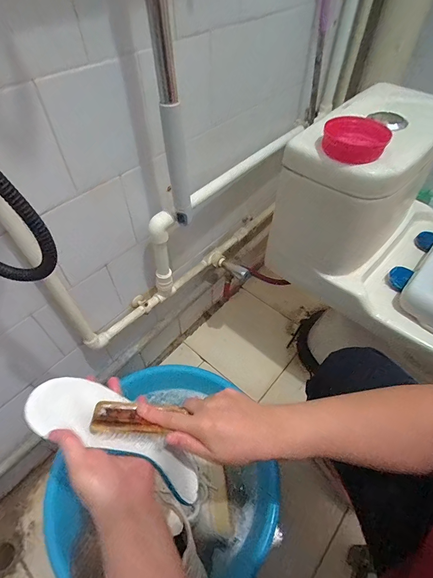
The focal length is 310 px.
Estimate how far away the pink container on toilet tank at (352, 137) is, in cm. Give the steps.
Edges: (321, 140), (391, 140)
Physical size ≈ 10.7 cm
Size in pixels = 391 − 321 = 70 px
Depth = focal length × physical size ÷ size in pixels = 310 × 10.7 ÷ 70 = 47.4 cm
